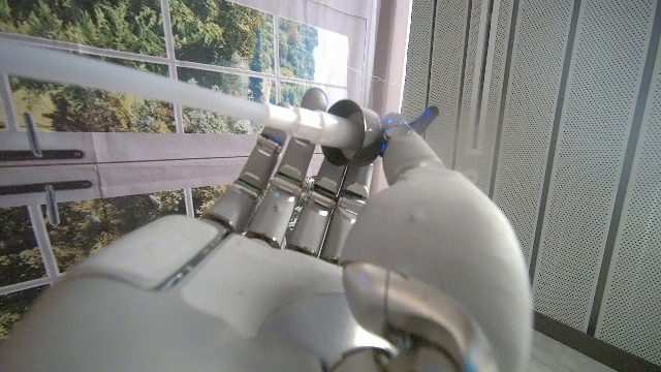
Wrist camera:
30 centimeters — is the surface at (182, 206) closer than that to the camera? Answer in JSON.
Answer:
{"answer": false}
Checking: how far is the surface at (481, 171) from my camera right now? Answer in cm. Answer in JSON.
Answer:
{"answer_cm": 114.6}
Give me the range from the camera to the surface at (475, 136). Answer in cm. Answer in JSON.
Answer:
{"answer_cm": 115.5}
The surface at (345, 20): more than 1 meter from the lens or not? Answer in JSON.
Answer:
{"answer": false}
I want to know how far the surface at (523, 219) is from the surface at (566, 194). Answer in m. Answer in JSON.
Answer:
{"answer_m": 0.173}
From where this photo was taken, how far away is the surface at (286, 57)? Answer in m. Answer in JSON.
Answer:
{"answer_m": 0.518}
